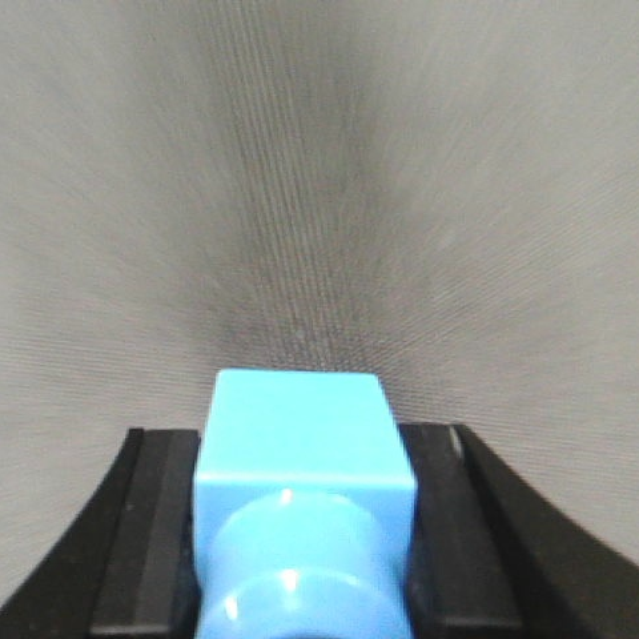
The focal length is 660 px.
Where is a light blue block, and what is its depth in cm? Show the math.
Pixel: (305, 485)
Edge pixels: (193, 504), (413, 504)
Apparent size = 413 - 193 = 220 px
True size ≈ 2.8 cm
Depth = focal length · true size / apparent size = 660 · 2.8 / 220 = 8.4 cm
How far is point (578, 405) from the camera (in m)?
0.20
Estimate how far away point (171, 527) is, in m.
0.09
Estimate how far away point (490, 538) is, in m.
0.09
